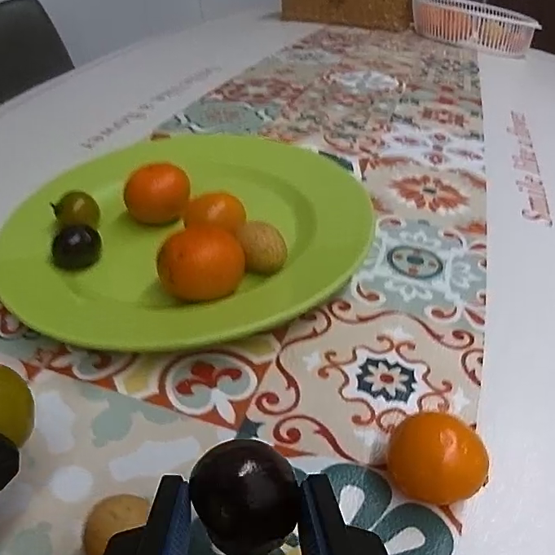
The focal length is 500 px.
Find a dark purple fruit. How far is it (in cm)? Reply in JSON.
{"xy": [243, 485], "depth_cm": 11.1}
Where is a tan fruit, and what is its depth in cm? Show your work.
Pixel: (261, 239)
Opposite edges: (256, 221), (271, 273)
Size in the image = sqrt((271 - 256)^2 + (273 - 221)^2) = 54 px
Real size ≈ 2.7 cm
Distance from the camera = focal length * real size / size in the image = 500 * 2.7 / 54 = 25.0 cm
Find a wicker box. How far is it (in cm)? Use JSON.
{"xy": [319, 0], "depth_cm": 80.3}
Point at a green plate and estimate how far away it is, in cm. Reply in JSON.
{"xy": [112, 305], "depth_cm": 23.7}
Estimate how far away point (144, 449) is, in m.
0.19
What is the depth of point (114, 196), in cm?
31.7
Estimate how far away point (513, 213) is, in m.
0.30
